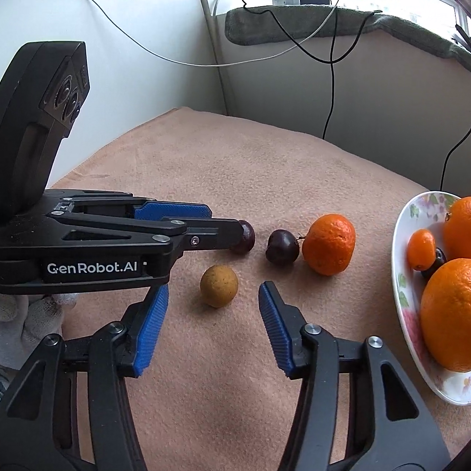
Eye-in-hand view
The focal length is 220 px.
Is this statement false or true: the mandarin @ (328, 244) is not to the right of the small brown round fruit @ (219, 286)?
A) true
B) false
Answer:
B)
Tallying items from right to left across the image, does the mandarin @ (328, 244) get tallied before the small brown round fruit @ (219, 286)?
A) no
B) yes
Answer:
B)
